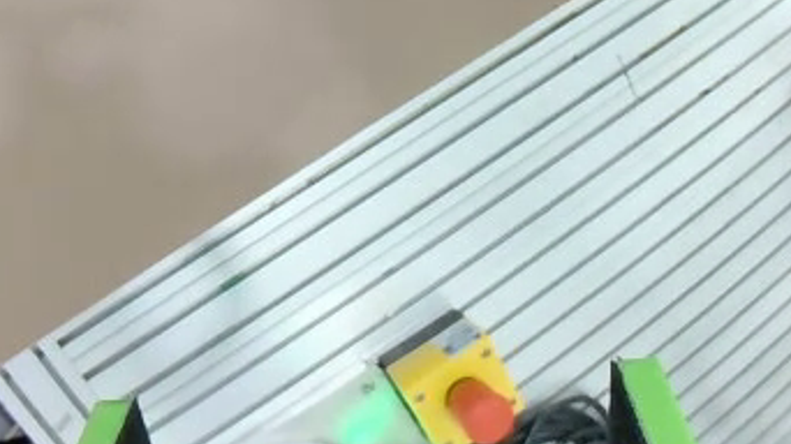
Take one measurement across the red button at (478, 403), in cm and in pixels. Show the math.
Real size: about 5.2 cm
Opposite edges: (461, 379), (504, 439)
Apparent size = sqrt((504 - 461)^2 + (439 - 379)^2) = 74 px
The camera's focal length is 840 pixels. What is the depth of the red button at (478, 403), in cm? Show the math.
Distance from the camera = focal length * real size / apparent size = 840 * 5.2 / 74 = 59.0 cm
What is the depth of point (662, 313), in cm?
70.5
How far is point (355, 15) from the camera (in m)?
0.430
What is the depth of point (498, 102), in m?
0.618
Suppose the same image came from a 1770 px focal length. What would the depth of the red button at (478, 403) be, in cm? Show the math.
Distance from the camera = focal length * real size / apparent size = 1770 * 5.2 / 74 = 124.4 cm
